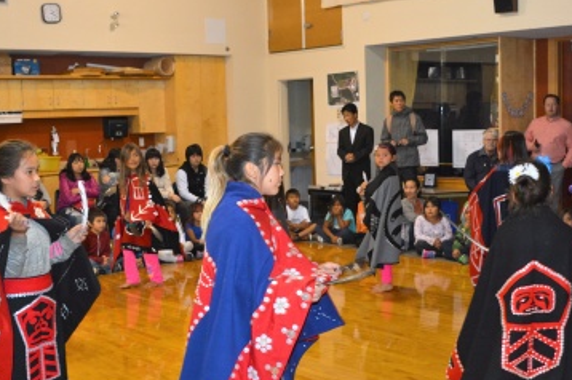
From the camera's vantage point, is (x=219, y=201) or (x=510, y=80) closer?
(x=219, y=201)

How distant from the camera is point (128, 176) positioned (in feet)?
25.6

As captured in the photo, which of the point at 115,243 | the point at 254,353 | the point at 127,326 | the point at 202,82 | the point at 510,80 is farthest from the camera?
the point at 202,82

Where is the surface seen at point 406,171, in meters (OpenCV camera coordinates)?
(1.34, -0.20, 9.89)

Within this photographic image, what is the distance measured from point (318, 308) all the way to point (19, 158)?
4.60 feet

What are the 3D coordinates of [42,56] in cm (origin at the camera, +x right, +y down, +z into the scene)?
(-302, -165, 1107)

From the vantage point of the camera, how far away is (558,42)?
32.3 feet

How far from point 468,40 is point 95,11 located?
14.8ft

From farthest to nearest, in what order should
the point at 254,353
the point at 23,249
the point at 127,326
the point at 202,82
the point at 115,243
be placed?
1. the point at 202,82
2. the point at 115,243
3. the point at 127,326
4. the point at 23,249
5. the point at 254,353

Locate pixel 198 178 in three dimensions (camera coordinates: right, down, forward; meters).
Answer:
(-0.95, -0.13, 9.75)

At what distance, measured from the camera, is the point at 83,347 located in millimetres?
5804

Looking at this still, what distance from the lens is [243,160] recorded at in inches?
120

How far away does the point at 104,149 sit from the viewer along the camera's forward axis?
1177cm

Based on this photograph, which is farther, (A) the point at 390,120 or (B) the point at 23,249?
(A) the point at 390,120

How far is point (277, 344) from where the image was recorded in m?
2.88

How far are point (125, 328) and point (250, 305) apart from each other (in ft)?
11.8

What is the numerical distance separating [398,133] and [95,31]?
3.96 m

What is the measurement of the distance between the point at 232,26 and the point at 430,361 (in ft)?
25.8

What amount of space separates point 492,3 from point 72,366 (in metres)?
6.05

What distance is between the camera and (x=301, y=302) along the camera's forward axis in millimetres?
2874

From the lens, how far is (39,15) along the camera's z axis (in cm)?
1043

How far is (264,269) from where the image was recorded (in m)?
2.92
